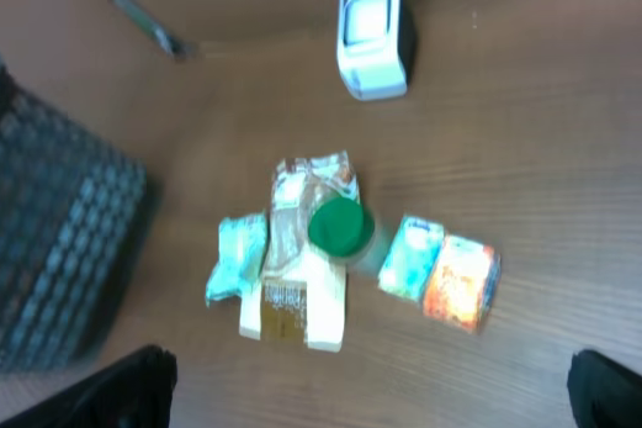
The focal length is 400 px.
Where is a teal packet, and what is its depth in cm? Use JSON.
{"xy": [403, 275], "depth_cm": 40.1}
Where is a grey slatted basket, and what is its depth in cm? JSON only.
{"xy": [67, 185], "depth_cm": 57.0}
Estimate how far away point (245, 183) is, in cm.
61.6
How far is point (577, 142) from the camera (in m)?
0.399
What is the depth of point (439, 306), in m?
0.373
